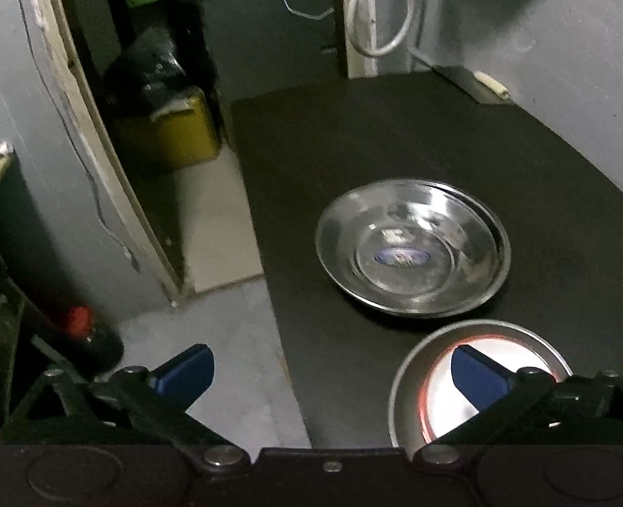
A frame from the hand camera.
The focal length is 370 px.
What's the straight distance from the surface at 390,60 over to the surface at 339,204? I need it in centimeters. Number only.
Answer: 70.2
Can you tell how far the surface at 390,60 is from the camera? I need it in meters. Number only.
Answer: 0.853
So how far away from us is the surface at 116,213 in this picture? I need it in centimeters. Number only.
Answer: 97.2
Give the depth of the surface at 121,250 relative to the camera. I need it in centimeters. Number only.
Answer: 106.2
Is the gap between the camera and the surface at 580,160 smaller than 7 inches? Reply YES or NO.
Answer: NO
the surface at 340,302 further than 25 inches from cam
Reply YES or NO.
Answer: NO
